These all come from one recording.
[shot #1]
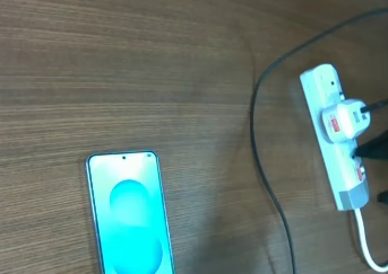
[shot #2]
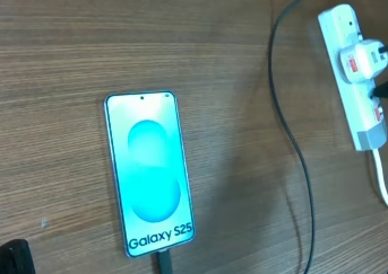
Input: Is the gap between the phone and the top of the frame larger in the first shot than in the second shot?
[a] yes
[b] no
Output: a
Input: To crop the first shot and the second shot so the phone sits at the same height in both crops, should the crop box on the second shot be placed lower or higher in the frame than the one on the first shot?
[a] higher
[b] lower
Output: a
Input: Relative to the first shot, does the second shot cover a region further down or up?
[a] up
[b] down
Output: b
